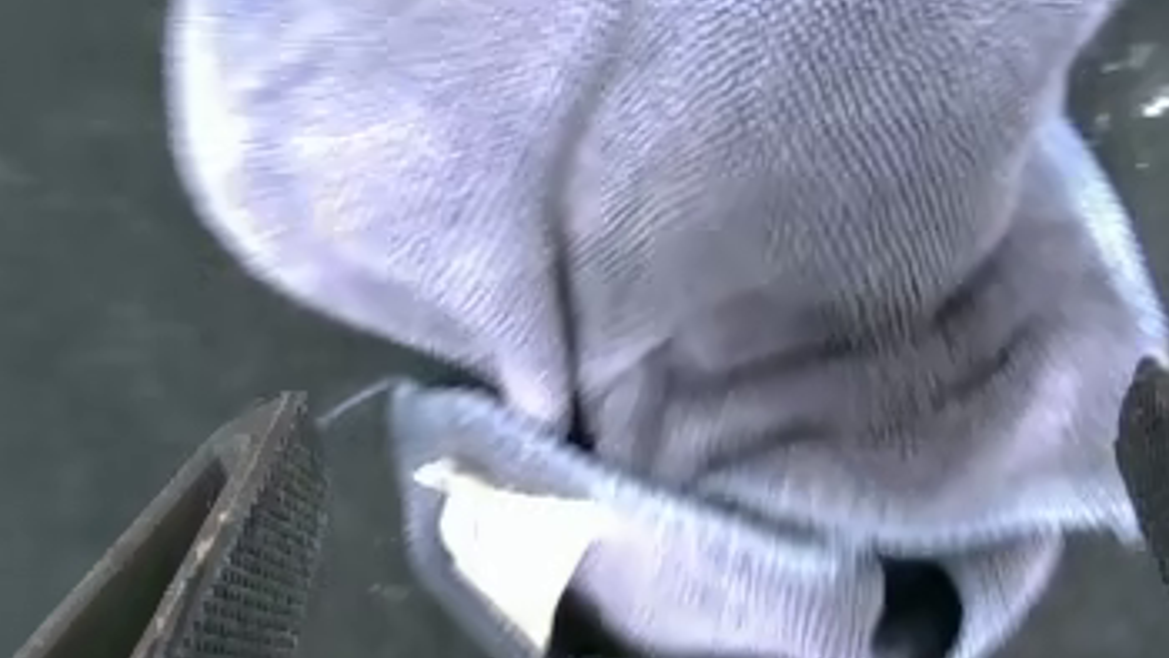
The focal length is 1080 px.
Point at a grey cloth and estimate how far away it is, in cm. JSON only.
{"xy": [622, 128], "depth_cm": 11.4}
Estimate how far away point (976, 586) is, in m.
0.137
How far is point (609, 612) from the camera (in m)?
0.150
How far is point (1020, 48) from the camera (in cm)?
11.5
